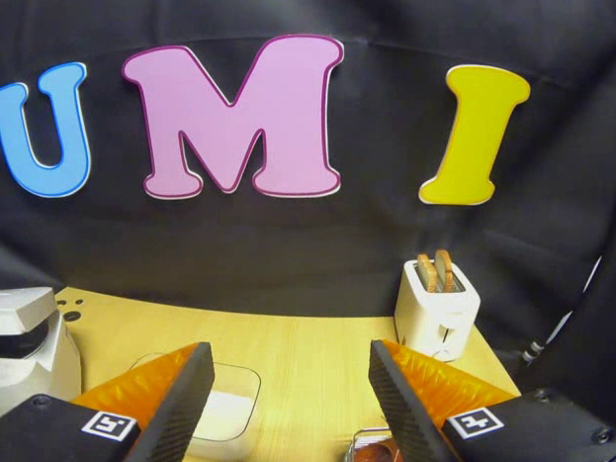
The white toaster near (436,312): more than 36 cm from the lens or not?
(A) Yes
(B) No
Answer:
(A)
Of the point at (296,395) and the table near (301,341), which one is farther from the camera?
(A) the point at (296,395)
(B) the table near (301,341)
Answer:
(B)
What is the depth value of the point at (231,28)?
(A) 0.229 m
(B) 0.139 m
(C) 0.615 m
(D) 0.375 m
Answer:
(D)
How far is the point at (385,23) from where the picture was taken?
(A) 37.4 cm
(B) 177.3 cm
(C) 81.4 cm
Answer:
(A)
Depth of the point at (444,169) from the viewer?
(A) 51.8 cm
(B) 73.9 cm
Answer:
(A)
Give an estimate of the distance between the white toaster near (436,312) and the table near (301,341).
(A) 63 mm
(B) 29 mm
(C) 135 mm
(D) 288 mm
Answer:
(D)
